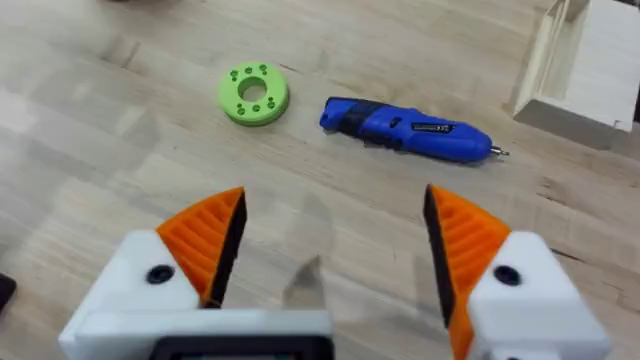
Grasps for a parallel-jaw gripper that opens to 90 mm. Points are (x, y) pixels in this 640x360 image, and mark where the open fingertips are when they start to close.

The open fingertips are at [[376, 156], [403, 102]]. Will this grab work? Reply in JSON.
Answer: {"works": true}

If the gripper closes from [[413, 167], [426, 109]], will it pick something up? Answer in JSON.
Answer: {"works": true}

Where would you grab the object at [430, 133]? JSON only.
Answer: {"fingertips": [[392, 164], [406, 102]]}

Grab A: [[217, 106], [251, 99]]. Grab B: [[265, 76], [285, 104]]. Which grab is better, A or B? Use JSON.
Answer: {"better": "A", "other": "too_narrow"}

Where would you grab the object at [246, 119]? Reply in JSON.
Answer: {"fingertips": [[256, 96], [294, 83]]}

